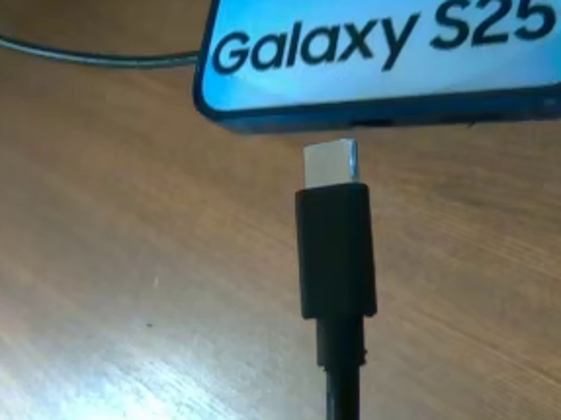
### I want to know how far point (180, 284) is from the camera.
43.3 centimetres

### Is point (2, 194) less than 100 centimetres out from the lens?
Yes

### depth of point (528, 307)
29.1 centimetres

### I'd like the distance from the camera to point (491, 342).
29.6 centimetres

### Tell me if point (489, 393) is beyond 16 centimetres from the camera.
Yes

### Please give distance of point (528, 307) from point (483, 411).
5.4 centimetres

